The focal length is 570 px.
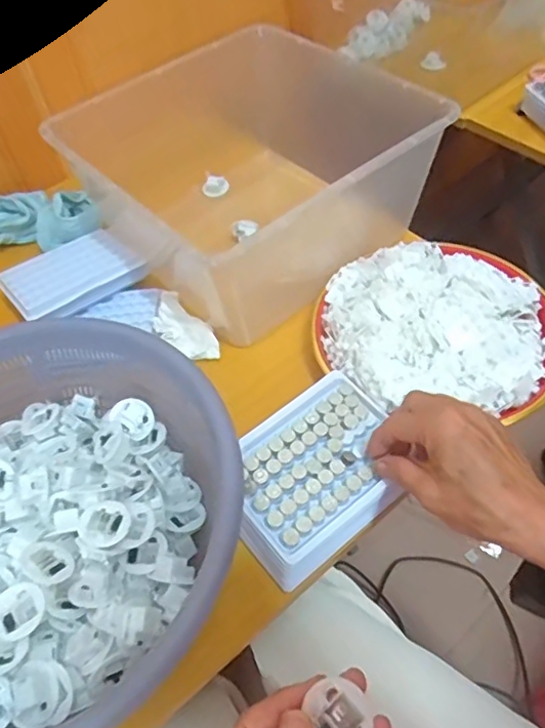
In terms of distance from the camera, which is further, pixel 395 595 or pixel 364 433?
pixel 395 595

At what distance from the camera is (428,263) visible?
1.782 ft

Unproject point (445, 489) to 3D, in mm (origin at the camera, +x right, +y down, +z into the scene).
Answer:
(103, 75, 343)

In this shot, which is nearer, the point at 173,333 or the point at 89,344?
the point at 89,344

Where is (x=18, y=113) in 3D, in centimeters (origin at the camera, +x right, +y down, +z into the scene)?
(-29.5, -29.1, 66.7)

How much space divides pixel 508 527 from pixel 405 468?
78 mm

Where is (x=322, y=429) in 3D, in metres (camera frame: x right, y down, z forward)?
(0.037, 0.049, 0.428)

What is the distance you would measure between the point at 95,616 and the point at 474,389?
0.33 m

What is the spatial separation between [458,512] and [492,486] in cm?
2.5

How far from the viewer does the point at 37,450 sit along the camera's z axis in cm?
43.6

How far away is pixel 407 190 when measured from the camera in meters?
0.59

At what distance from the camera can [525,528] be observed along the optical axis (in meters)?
0.31

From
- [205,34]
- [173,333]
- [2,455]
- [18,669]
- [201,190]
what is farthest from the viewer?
[205,34]

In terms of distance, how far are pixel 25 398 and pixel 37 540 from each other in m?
0.14

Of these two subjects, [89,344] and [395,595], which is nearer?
[89,344]

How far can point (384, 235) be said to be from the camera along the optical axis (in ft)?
2.01

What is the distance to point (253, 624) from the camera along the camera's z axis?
44.6cm

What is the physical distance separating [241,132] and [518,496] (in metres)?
0.55

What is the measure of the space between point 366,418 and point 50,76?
0.56 metres

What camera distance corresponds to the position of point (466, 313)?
19.25 inches

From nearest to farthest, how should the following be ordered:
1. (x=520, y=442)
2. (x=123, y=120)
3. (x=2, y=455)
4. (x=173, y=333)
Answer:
1. (x=2, y=455)
2. (x=173, y=333)
3. (x=123, y=120)
4. (x=520, y=442)

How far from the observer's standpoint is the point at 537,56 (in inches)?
32.90

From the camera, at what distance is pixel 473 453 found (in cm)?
33.5
